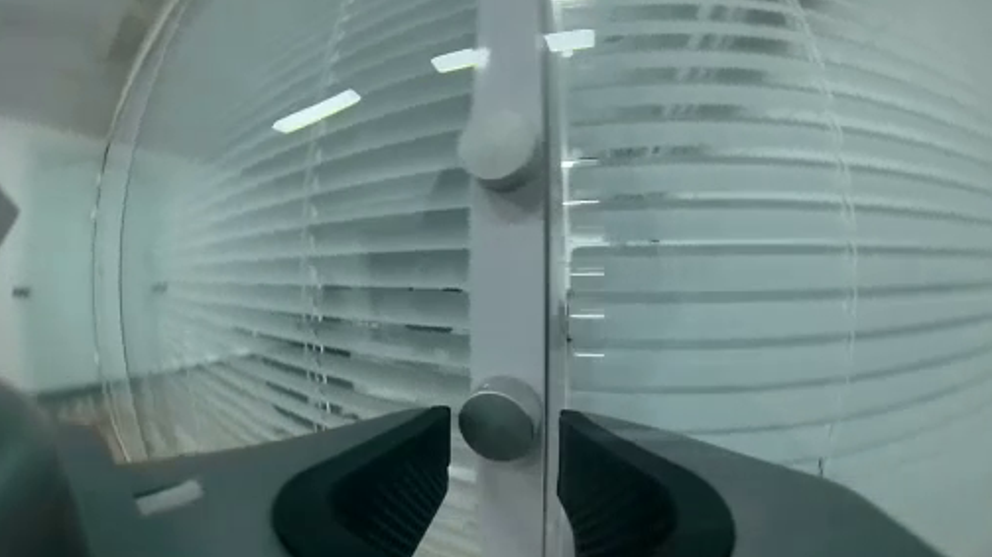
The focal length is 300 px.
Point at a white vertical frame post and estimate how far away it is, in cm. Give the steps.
Location: (516, 495)
Edge pixels: (471, 248), (548, 247)
Size in pixels = √((548 − 471)² + (248 − 247)²) = 77 px
Actual size ≈ 3.0 cm
Depth = focal length × actual size ÷ size in pixels = 300 × 3.0 ÷ 77 = 11.7 cm
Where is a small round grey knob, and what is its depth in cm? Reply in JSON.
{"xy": [498, 422], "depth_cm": 11.2}
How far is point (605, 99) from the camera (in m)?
0.131
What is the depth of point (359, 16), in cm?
18.3
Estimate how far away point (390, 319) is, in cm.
17.5
